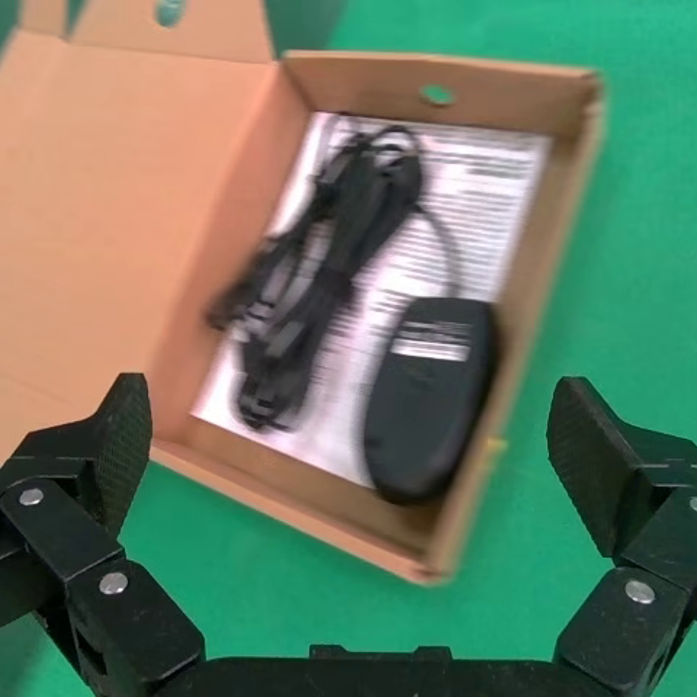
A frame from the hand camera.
would the black mouse be more than 1.1 inches across
Yes
Before I go further, how long is the black mouse? (in inches) Round it.
About 4 inches
